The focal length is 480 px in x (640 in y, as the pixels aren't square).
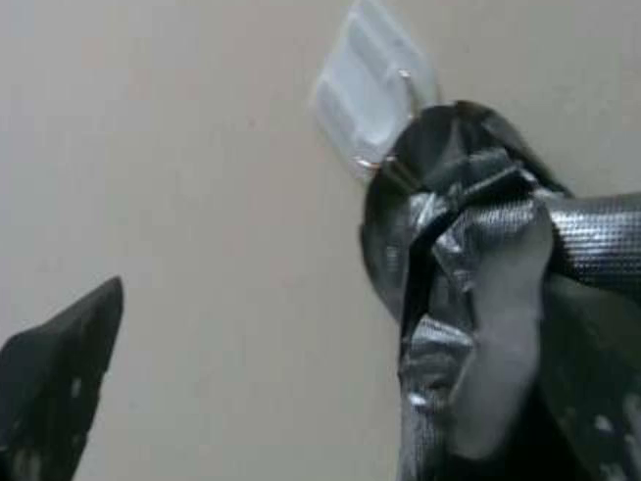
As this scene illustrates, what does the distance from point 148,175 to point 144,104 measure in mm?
35

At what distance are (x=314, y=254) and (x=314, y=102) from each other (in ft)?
0.160

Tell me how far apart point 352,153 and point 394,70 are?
1.10 inches

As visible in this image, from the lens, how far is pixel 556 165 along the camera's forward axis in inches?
5.81

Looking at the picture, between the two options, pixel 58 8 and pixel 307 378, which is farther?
pixel 58 8

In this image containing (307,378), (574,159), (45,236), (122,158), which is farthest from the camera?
(45,236)

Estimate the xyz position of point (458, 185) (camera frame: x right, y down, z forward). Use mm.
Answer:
(38, -12, 139)

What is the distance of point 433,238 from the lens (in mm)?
138

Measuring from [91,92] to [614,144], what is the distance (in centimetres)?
33.7

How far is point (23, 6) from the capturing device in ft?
1.439

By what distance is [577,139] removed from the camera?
0.144 metres

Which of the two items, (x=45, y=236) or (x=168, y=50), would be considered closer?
(x=168, y=50)

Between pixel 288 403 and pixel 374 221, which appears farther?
pixel 288 403

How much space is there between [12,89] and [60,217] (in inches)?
6.20

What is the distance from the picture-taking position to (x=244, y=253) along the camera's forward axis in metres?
0.240

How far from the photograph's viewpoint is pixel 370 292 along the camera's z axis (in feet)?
0.630

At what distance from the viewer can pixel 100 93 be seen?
1.112ft

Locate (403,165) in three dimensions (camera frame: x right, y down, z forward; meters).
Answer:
(0.025, -0.018, 0.154)

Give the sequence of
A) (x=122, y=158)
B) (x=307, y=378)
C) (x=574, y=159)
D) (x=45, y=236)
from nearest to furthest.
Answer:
(x=574, y=159)
(x=307, y=378)
(x=122, y=158)
(x=45, y=236)

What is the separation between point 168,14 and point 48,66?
0.693ft

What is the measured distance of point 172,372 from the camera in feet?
0.975

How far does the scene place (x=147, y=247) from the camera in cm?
30.8

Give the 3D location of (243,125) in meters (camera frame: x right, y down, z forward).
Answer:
(-0.039, -0.042, 0.233)
